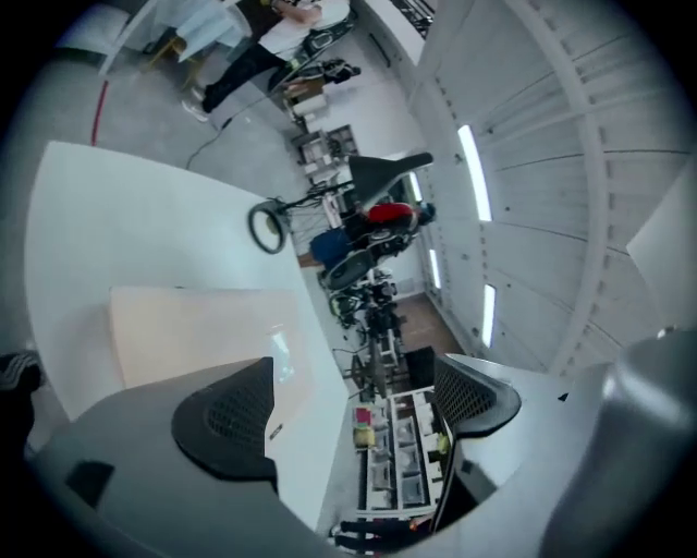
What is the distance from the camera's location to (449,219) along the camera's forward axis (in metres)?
3.297

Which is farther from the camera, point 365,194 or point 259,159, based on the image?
point 259,159

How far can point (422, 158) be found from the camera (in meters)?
0.392

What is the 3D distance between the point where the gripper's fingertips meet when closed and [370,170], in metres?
0.375

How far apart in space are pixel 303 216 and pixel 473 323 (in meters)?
4.280

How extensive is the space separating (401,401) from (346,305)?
7.135 ft

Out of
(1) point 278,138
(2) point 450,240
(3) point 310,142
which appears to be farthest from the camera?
(2) point 450,240

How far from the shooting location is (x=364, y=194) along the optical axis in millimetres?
350

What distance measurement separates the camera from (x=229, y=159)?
3.923 ft

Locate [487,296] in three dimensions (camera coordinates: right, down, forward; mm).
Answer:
(2029, 273, 2060)

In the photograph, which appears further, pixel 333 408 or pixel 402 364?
pixel 402 364

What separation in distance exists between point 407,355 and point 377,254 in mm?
3203

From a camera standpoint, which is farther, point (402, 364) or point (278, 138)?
point (402, 364)

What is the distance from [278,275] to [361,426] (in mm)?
2726

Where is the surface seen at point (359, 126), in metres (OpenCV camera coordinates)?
(0.165, -3.150, 2.697)

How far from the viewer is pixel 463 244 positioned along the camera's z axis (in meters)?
3.022

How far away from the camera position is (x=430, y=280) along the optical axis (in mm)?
4519

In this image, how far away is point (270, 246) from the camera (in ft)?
1.390

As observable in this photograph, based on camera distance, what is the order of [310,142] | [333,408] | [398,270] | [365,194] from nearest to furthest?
[365,194] → [333,408] → [310,142] → [398,270]

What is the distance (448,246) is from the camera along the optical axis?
12.487 feet

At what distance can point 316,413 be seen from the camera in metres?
0.407

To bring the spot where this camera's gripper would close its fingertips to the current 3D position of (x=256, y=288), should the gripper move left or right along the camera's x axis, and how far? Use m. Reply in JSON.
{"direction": "left", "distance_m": 0.226}

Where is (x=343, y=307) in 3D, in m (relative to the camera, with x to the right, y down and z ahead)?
(-0.136, 0.476, 2.660)

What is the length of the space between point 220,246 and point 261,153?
2.379 meters

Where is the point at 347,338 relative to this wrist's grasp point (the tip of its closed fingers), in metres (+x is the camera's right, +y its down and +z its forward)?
(-0.085, 1.105, 2.982)

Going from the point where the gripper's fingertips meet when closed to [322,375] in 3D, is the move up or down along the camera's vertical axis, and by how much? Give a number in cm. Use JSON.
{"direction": "down", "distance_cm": 27.9}

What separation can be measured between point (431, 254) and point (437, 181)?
1866mm
